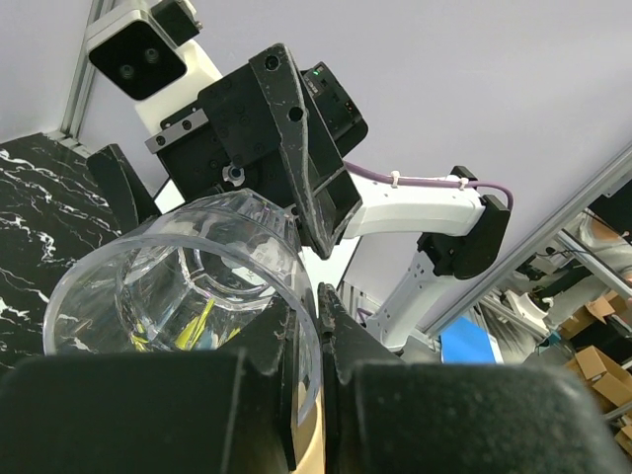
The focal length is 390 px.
Pixel <331, 271> — depth?
A: 0.19 m
B: 0.40 m
C: 0.84 m

C: 0.84 m

Say the depth of pixel <519, 139>.
A: 0.55 m
B: 1.12 m
C: 0.38 m
D: 0.78 m

D: 0.78 m

Pixel <598, 159> is how far from the camera?
A: 8.17 m
B: 1.71 m
C: 0.78 m
D: 3.74 m

C: 0.78 m

From this vantage point, how far off is pixel <58, 119>?
A: 0.85 m
B: 1.83 m
C: 3.93 m

A: 0.85 m

What's the z-distance of pixel <609, 155> from the camera?
A: 1.19 m
B: 1.83 m
C: 2.80 m
D: 0.78 m

D: 0.78 m

how far pixel <609, 155> from pixel <58, 119>
A: 1.18 m
B: 2.53 m

A: 1.18 m

What distance separates pixel <331, 271> from pixel <232, 26>?
A: 2.43 m
B: 0.53 m
C: 1.14 m

B: 0.53 m

Let me know the depth of pixel <477, 120>.
A: 0.19 m
B: 0.38 m
C: 0.77 m

C: 0.77 m

